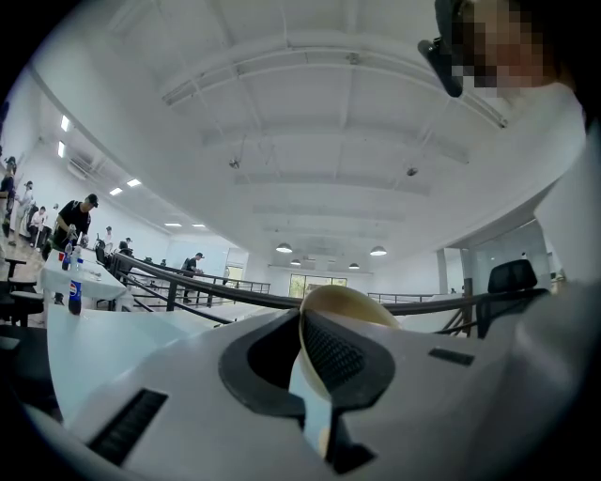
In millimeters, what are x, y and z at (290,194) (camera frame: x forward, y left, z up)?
(4303, 283, 1438)

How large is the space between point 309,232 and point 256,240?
224.8 cm

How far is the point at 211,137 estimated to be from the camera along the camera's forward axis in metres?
2.381

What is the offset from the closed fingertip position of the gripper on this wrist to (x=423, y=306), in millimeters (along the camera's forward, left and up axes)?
(624, -824, -391)

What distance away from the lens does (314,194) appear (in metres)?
4.179

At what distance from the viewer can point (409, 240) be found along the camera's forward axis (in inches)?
182.39

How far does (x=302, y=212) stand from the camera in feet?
16.133

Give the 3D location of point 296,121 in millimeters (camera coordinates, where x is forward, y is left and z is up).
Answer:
(2124, 62, 2153)

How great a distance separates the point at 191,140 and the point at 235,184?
1824 mm

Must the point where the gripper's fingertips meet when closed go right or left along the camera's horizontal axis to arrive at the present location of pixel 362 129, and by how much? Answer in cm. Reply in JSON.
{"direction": "right", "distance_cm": 112.2}

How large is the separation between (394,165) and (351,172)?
104.3 cm

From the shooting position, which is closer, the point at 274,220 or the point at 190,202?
the point at 190,202

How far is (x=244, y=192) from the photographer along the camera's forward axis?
4305 millimetres

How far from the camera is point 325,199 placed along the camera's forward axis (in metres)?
4.329

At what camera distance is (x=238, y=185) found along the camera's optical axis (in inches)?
158.19

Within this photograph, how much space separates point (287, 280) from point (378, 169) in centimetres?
643.9

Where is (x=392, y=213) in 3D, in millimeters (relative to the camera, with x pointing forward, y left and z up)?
(4404, -3243, 954)

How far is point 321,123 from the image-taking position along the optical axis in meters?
2.112

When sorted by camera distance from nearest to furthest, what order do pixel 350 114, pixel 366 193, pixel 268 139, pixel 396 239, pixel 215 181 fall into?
pixel 350 114
pixel 268 139
pixel 215 181
pixel 366 193
pixel 396 239

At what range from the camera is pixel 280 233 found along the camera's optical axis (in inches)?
246.82

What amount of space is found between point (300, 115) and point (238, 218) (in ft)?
11.527

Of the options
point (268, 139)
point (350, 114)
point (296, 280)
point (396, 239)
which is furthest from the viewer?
point (296, 280)

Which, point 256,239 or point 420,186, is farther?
point 256,239

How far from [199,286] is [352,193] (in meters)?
4.133

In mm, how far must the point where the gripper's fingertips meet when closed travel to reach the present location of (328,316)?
18

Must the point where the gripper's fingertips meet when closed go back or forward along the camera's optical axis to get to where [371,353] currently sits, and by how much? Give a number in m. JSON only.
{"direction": "back", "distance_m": 0.058}

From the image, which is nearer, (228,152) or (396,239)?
(228,152)
